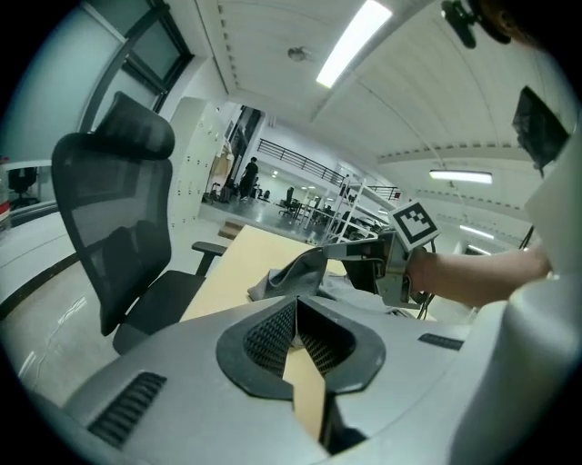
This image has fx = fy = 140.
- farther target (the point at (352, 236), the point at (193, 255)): point at (352, 236)
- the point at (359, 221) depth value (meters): 3.17
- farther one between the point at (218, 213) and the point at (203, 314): point at (218, 213)
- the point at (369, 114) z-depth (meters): 1.73
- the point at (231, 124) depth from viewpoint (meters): 2.87
